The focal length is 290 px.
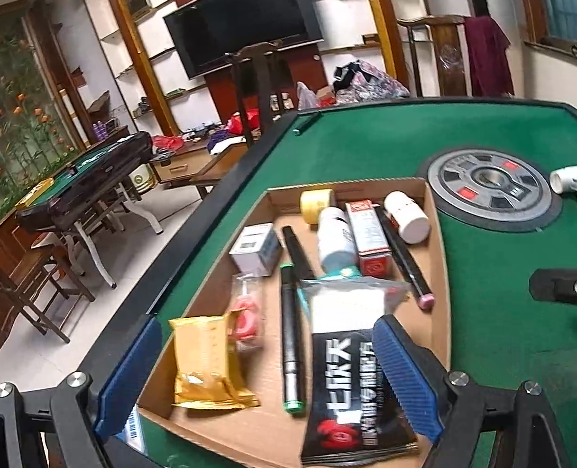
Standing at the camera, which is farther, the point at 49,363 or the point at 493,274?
the point at 49,363

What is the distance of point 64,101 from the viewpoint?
7.255ft

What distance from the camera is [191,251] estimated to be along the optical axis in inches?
14.18

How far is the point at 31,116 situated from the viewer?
185.7 centimetres

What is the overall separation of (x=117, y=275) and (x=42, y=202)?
29.71 inches

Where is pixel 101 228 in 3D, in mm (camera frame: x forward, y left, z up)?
(2405, 1796, 62)

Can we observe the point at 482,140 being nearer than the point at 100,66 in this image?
Yes

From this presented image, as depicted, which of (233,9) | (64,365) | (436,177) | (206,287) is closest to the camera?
(206,287)

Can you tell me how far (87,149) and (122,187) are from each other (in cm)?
146.1

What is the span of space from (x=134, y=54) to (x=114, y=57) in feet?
0.909

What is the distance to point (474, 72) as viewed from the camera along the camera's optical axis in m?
0.967

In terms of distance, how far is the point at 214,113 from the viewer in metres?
2.542

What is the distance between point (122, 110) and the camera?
104.98 inches

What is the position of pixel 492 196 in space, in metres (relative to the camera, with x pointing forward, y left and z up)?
(0.299, -0.258, 0.047)

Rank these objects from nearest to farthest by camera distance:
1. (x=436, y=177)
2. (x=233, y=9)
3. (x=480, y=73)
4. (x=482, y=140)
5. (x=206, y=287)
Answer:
1. (x=206, y=287)
2. (x=436, y=177)
3. (x=482, y=140)
4. (x=480, y=73)
5. (x=233, y=9)

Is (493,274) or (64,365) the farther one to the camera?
(64,365)

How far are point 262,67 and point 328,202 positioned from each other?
3.202ft

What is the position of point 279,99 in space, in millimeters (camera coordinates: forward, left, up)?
(1302, 36, 649)

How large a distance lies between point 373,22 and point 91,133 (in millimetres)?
3017

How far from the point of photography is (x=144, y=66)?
2.224 meters

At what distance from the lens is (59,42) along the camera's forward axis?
2110 mm

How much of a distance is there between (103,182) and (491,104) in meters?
1.759

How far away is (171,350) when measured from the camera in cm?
20.8
